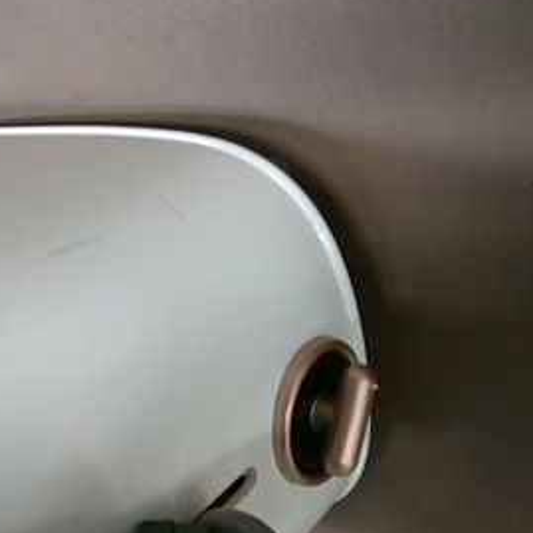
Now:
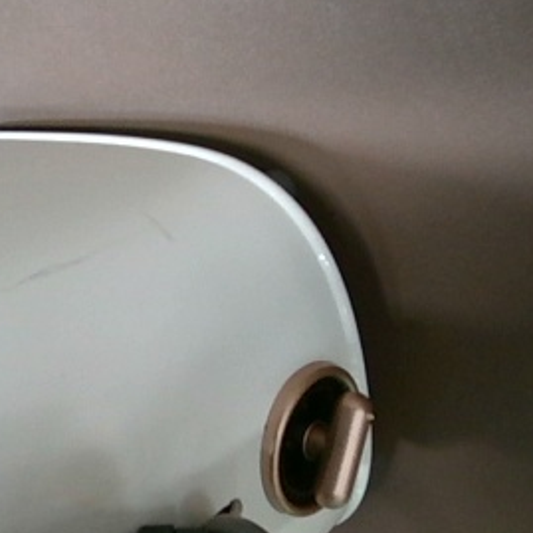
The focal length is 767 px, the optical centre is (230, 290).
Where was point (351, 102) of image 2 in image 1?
[347, 88]
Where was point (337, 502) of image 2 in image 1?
[345, 470]
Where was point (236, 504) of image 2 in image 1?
[251, 473]
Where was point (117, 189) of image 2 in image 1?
[124, 172]
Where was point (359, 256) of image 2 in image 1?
[354, 238]
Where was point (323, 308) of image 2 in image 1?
[324, 285]
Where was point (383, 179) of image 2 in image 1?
[378, 161]
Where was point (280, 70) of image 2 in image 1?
[277, 59]
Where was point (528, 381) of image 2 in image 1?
[518, 352]
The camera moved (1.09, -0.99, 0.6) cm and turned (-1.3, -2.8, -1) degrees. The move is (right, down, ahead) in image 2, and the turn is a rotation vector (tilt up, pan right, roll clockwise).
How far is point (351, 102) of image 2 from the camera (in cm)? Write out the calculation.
Match in image 1: (347, 88)
Lens distortion: small
With the camera's turn undone = (347, 88) rotated by (1.3, 2.8, 1) degrees = (390, 70)
Shift in x = 390 - 351 = 39 px
Pixels from centre = 390 - 230 = 160 px
Depth = (focal length * move right - pixels from centre * move ahead) / shift = (767 * 1.09 - 160 * 0.6) / 39 = (836.03 - 96) / 39 = 740.03 / 39 = 19.0 cm
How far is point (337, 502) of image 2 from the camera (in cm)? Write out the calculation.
Match in image 1: (345, 470)
Lens distortion: small
With the camera's turn undone = (345, 470) rotated by (1.3, 2.8, 1) degrees = (380, 455)
Shift in y = 455 - 502 = -47 px
Pixels from centre = 455 - 290 = 165 px
Depth = (focal length * move down - pixels from centre * move ahead) / shift = (767 * (-0.99) - 165 * 0.6) / (-47) = (-759.33 - 99) / (-47) = -858.33 / (-47) = 18.3 cm
